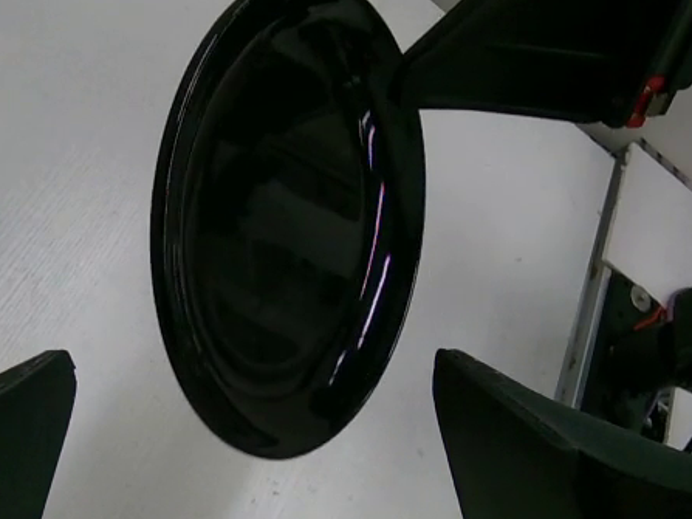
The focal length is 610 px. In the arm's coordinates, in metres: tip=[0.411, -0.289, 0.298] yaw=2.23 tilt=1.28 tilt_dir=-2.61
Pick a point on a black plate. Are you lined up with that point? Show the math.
Black plate: at (290, 183)
Where the gripper would land if it went straight down: (216, 384)
Offset right in the image ≈ 0.024 m
Offset up in the image ≈ 0.072 m
Image right, in the arm's axes = (cos(yaw), sin(yaw)) = (cos(2.23), sin(2.23)) = (-0.612, 0.790)
Image up, in the arm's axes = (-sin(yaw), cos(yaw)) = (-0.790, -0.612)
Move = offset right × image right + offset up × image up = 0.024 × (-0.612, 0.790) + 0.072 × (-0.790, -0.612) = (-0.072, -0.025) m
Goal = tip + move = (0.411, -0.289) + (-0.072, -0.025) = (0.339, -0.314) m
Distance to move = √((-0.072)² + (-0.025)²) = 0.076 m
Lined up (within 0.02 m)? 0.076 ≥ 0.02, so no
